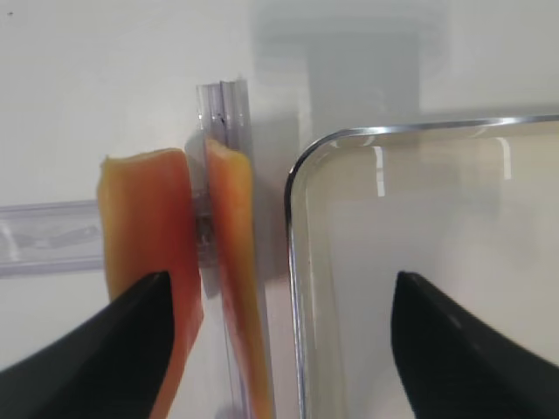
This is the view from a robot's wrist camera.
* **the surface at (141, 204) compared to the surface at (468, 257), nearer:** surface at (141, 204)
* **depth reading for the surface at (535, 138) (cm):** 20.5
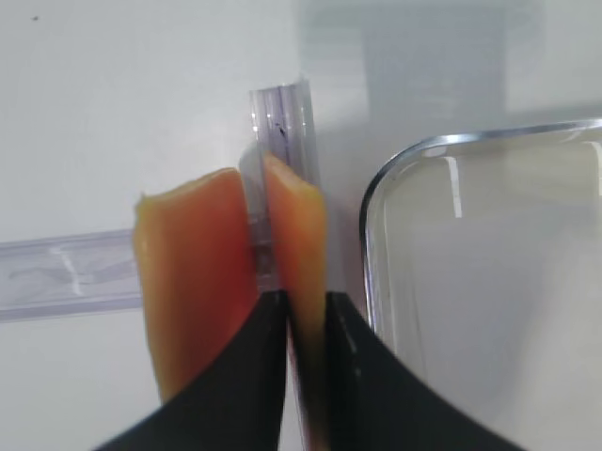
* **the surface at (426, 419) compared to the surface at (91, 45), nearer:** surface at (426, 419)
* **depth reading for the surface at (345, 208) (cm):** 18.6
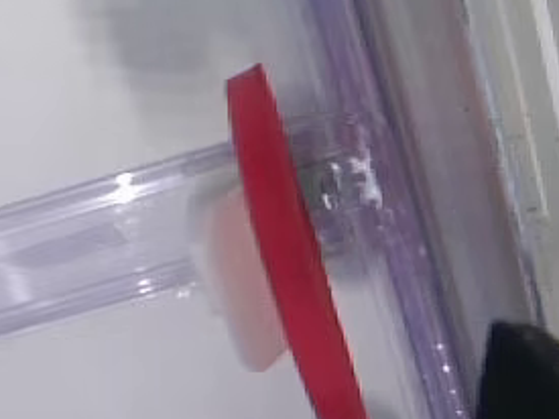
* **depth reading for the surface at (273, 112) (cm):** 18.6
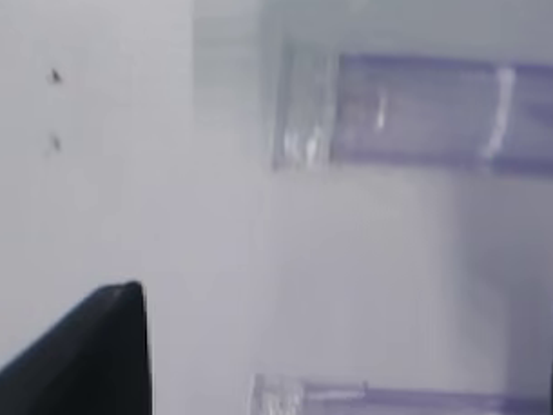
* **depth reading for the surface at (118, 383) (cm):** 10.9
